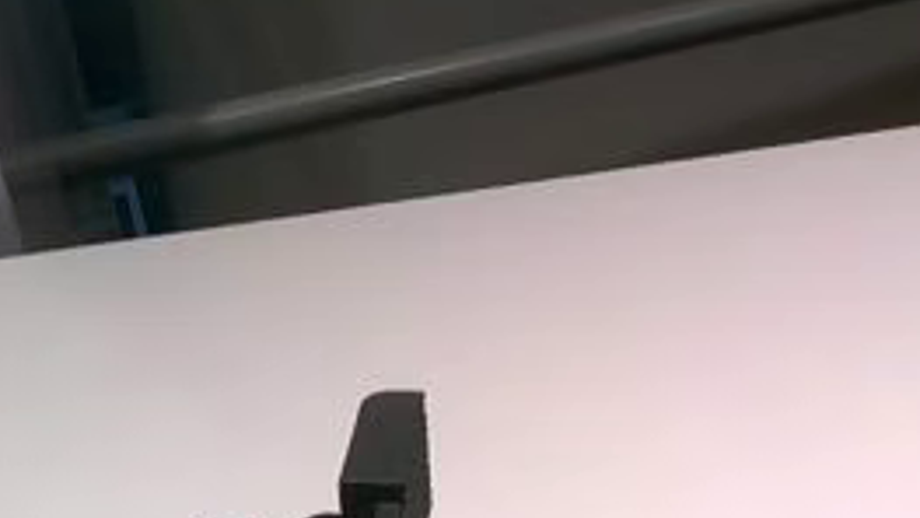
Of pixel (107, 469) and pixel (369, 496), pixel (107, 469) is lower.
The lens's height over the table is 8 inches.
